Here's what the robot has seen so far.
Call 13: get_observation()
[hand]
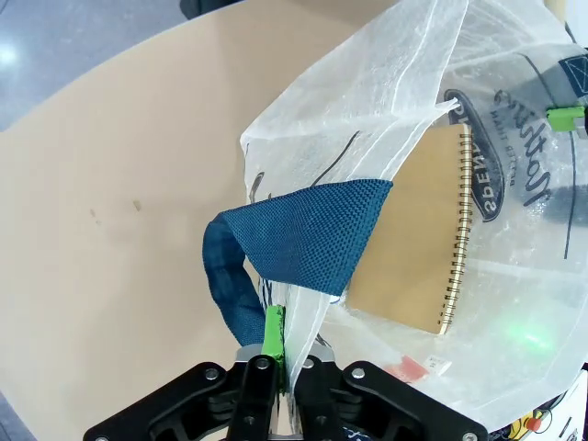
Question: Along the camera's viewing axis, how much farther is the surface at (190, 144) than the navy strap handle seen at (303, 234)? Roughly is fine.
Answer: ~261 mm.

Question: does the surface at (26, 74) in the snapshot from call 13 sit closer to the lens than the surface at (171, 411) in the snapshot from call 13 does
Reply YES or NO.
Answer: NO.

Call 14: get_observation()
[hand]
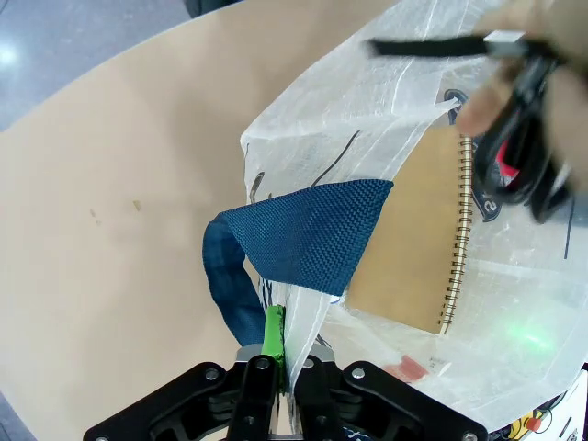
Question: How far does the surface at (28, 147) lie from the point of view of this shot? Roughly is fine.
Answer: ~330 mm.

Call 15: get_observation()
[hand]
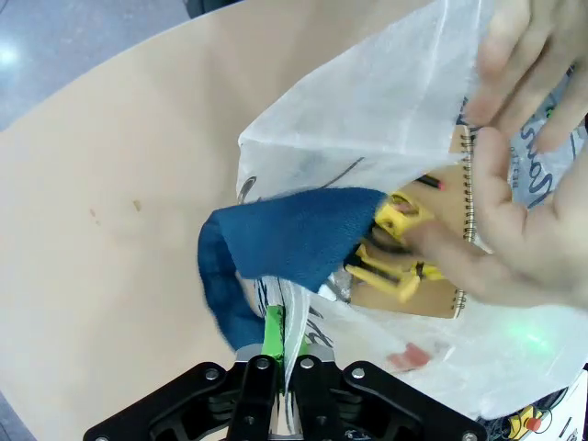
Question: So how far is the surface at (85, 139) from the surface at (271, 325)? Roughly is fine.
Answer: ~354 mm.

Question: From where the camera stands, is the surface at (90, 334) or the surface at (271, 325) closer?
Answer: The surface at (271, 325).

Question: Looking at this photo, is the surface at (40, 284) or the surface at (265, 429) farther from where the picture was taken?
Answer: The surface at (40, 284).

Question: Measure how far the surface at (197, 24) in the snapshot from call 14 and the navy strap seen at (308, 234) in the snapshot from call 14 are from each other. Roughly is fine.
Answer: ~392 mm.

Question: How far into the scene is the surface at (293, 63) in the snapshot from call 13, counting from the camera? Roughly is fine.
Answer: ~398 mm.

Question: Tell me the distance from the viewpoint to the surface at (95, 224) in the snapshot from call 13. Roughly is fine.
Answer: ~354 mm.

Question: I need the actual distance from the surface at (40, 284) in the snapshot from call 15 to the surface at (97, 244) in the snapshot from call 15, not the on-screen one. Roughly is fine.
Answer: ~99 mm.

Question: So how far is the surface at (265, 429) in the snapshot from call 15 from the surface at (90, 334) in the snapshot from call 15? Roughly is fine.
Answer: ~373 mm.

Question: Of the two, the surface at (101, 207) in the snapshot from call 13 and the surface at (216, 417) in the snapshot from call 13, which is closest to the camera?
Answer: The surface at (216, 417) in the snapshot from call 13.

